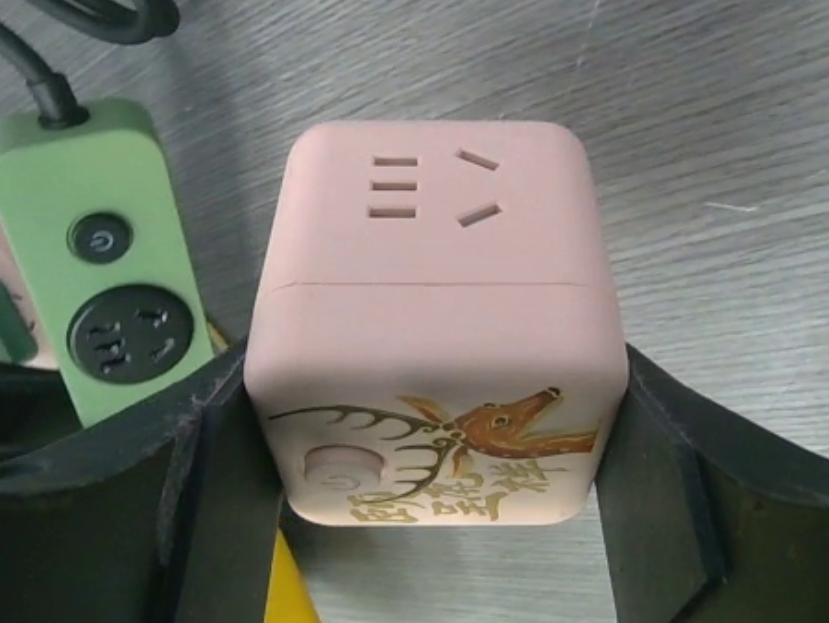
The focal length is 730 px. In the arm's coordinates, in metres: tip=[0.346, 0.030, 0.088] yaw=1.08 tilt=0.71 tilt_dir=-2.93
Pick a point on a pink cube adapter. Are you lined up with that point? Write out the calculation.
Pink cube adapter: at (434, 276)
Spot straight below the gripper: (443, 343)
Error right in the picture ~ 0.016 m
Error up in the picture ~ 0.028 m
Picture right, in the arm's axes = (cos(yaw), sin(yaw)) = (cos(1.08), sin(1.08)) = (0.471, 0.882)
Picture up, in the arm's axes = (-sin(yaw), cos(yaw)) = (-0.882, 0.471)
Move = error right * picture right + error up * picture up = 0.016 * (0.471, 0.882) + 0.028 * (-0.882, 0.471) = (-0.017, 0.027) m
New position = tip + move = (0.346, 0.030) + (-0.017, 0.027) = (0.329, 0.057) m
Length of the move = sqrt((-0.017)**2 + 0.027**2) = 0.032 m
Lined up (within 0.02 m)? 0.032 >= 0.02, so no
